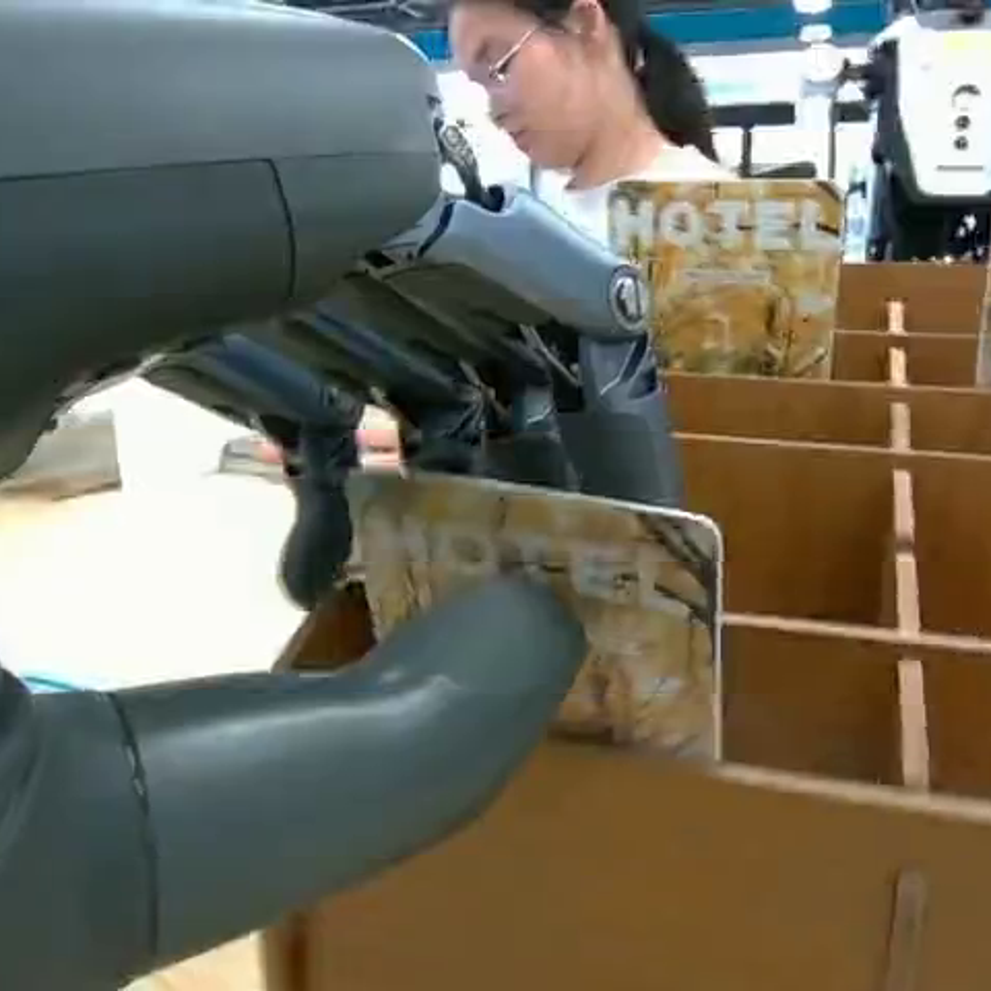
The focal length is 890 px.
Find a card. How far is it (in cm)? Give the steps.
Pixel: (729, 242)
Edge pixels: (725, 180), (725, 372)
Span in pixels = 372 − 180 = 192 px
Real span ≈ 4.2 cm
Distance from the camera = focal length × real span ÷ span in pixels = 890 × 4.2 ÷ 192 = 19.5 cm
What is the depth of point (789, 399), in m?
0.191
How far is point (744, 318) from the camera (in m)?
0.195
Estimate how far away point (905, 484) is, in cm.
16.4
